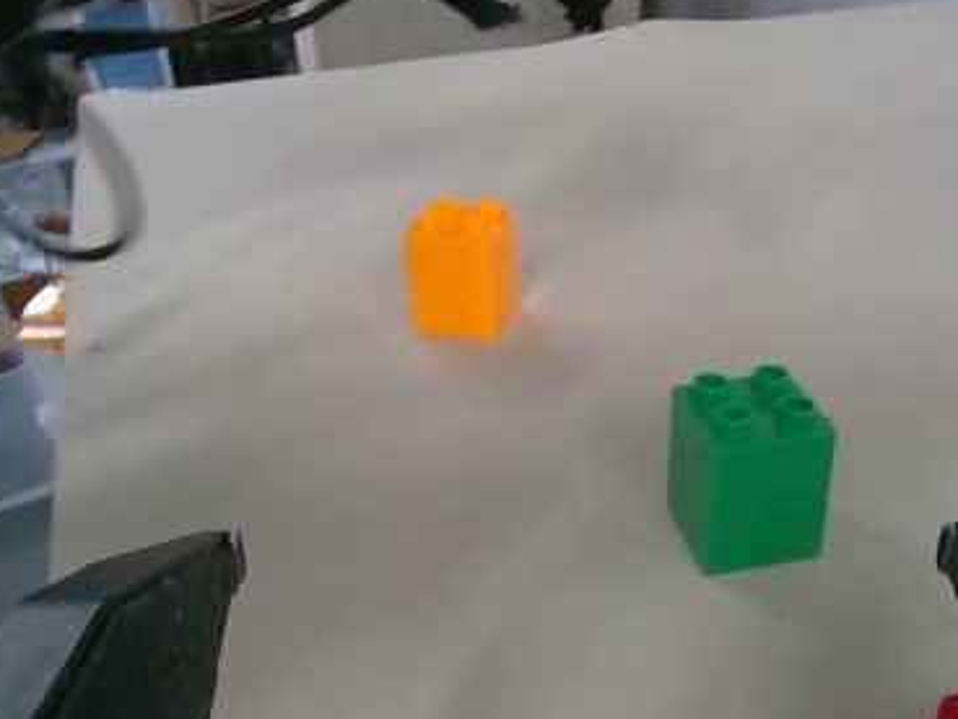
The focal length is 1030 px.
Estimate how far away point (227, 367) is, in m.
0.36
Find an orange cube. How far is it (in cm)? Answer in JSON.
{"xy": [463, 271], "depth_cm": 35.6}
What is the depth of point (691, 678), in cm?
22.8
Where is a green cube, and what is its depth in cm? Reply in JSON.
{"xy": [751, 468], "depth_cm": 24.3}
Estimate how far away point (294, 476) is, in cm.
30.4
